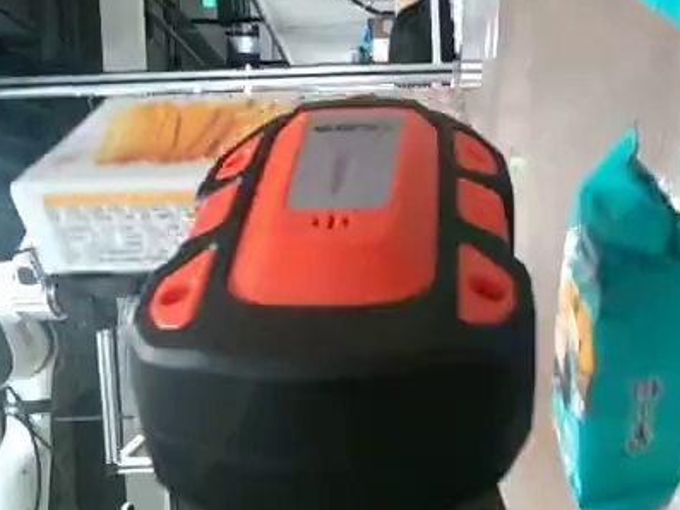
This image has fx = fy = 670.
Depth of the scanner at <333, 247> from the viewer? The depth is 0.09 m.
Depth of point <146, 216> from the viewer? The depth is 0.23 m.
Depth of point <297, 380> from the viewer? The depth is 0.07 m.
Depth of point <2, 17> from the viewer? The depth is 4.75 m.
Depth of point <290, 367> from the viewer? The depth is 0.07 m.
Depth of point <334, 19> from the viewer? The depth is 6.96 m.
